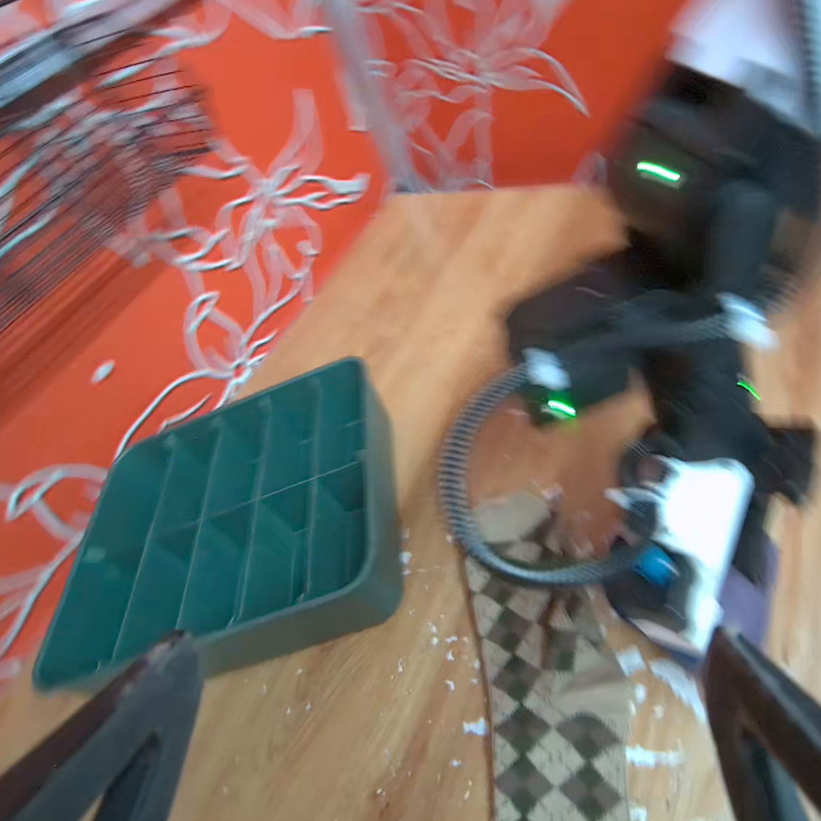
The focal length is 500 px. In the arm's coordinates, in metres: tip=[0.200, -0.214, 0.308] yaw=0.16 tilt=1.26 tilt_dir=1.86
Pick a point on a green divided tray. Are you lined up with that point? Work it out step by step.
Green divided tray: pixel (242, 532)
Going straight down, the gripper lands at: (619, 816)
Offset right in the image: about -0.297 m
Offset up in the image: about 0.202 m
Image right, in the arm's axes = (cos(yaw), sin(yaw)) = (cos(0.16), sin(0.16)) = (0.987, 0.159)
Image up, in the arm's axes = (-sin(yaw), cos(yaw)) = (-0.159, 0.987)
Move = offset right * image right + offset up * image up = -0.297 * (0.987, 0.159) + 0.202 * (-0.159, 0.987) = (-0.325, 0.152) m
Target = tip + move = (0.200, -0.214) + (-0.325, 0.152) = (-0.125, -0.062) m
Length of the move = sqrt((-0.325)^2 + 0.152^2) = 0.359 m
Lined up (within 0.02 m)? 0.359 >= 0.02, so no
